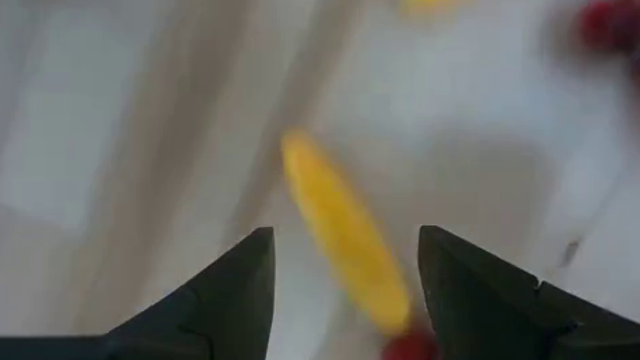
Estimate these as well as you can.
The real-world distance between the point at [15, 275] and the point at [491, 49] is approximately 171 millimetres.
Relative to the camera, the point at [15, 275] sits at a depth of 148 millimetres.
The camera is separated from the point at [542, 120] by 130 millimetres.
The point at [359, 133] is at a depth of 134 millimetres.
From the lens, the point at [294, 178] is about 128 millimetres away.
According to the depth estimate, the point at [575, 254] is 137 millimetres from the camera.
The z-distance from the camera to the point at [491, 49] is 128 millimetres.
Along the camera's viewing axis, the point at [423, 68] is 129 millimetres out.
